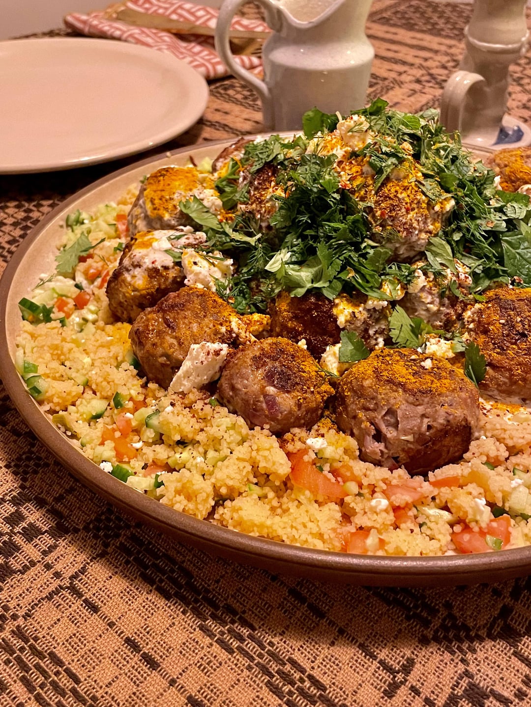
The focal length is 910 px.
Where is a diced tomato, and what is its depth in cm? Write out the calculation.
Location: (481, 536)
Endpoints: (455, 546), (510, 527)
Span in the image = √((510 - 455)² + (546 - 527)²) = 58 px
True span ≈ 2.0 cm
Distance from the camera = focal length · true span / span in the image = 910 · 2.0 / 58 = 31.4 cm
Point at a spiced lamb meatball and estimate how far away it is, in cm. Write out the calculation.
Location: (407, 409)
Endpoints: (338, 390), (475, 429)
Span in the image = √((475 - 338)² + (429 - 390)²) = 142 px
True span ≈ 5.3 cm
Distance from the camera = focal length · true span / span in the image = 910 · 5.3 / 142 = 34.0 cm
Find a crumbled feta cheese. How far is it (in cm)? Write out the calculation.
Location: (199, 366)
Endpoints: (174, 390), (226, 343)
Span in the image = √((226 - 174)² + (390 - 343)²) = 70 px
True span ≈ 2.8 cm
Distance from the camera = focal length · true span / span in the image = 910 · 2.8 / 70 = 36.4 cm
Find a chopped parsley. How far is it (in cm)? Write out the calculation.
Location: (73, 255)
Endpoints: (56, 272), (102, 238)
Span in the image = √((102 - 56)² + (272 - 238)²) = 57 px
True span ≈ 2.8 cm
Distance from the camera = focal length · true span / span in the image = 910 · 2.8 / 57 = 44.7 cm
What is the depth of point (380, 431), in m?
0.339
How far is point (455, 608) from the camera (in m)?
0.323
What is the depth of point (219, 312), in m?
0.378
